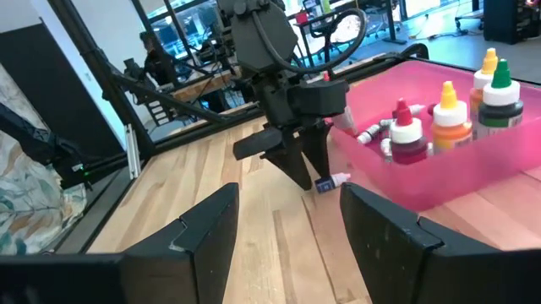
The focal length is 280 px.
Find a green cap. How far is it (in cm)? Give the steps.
Pixel: (502, 75)
Edge pixels: (501, 60), (501, 88)
Apparent size = 88 - 60 = 28 px
True size: about 2.7 cm
Distance from the camera = focal length * true size / apparent size = 280 * 2.7 / 28 = 27.0 cm
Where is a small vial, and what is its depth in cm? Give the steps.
Pixel: (330, 182)
Edge pixels: (316, 187), (350, 176)
Apparent size = sqrt((350 - 316)^2 + (187 - 176)^2) = 36 px
True size: about 5.1 cm
Distance from the camera = focal length * true size / apparent size = 280 * 5.1 / 36 = 39.7 cm
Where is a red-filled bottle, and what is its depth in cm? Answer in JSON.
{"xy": [408, 140], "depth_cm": 28.0}
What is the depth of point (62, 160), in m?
0.774
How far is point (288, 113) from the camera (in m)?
0.335
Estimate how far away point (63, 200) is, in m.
2.876
